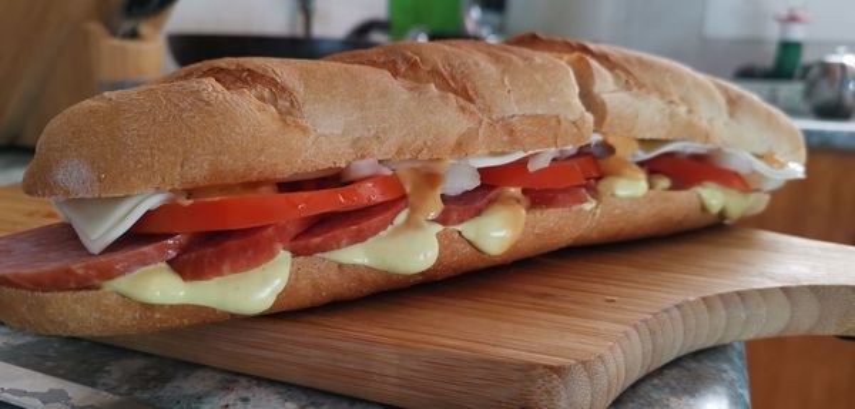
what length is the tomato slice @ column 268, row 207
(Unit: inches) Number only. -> 3
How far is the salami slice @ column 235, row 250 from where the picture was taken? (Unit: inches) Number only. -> 13
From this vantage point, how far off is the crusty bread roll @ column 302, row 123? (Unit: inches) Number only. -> 14
